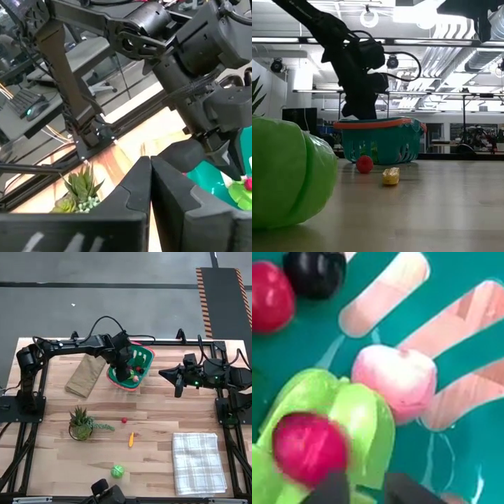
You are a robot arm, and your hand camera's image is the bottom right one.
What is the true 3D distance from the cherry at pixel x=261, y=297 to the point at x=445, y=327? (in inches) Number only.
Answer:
2.9
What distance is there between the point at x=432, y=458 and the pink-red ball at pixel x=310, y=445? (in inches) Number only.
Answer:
2.8
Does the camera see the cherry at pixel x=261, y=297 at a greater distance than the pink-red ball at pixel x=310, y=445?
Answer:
yes
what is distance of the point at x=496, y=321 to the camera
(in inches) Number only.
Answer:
6.3
